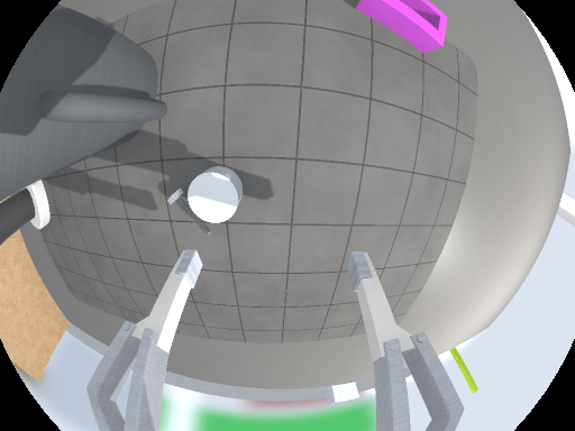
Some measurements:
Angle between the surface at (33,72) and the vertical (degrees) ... 0
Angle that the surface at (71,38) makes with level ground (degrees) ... 89
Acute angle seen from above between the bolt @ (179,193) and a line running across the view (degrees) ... 54
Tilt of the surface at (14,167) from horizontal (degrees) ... 90
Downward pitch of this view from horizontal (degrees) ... 65
